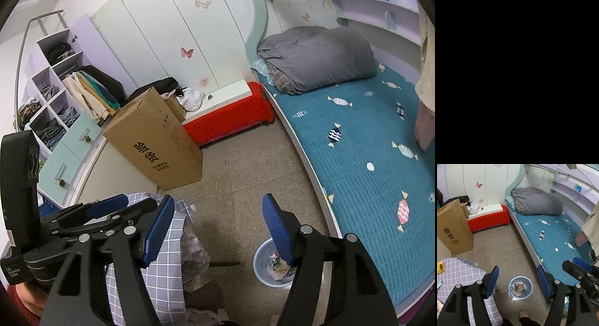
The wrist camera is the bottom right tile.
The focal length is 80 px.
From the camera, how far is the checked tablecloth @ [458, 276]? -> Maybe 28.5 cm.
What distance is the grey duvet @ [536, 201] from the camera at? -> The grey duvet @ [536, 201] sits about 97.5 cm away.
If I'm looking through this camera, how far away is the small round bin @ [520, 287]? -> The camera is 81.4 cm from the small round bin @ [520, 287].
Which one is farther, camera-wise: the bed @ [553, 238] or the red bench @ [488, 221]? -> I think the red bench.
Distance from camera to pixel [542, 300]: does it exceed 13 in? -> yes
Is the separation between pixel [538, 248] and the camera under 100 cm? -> yes
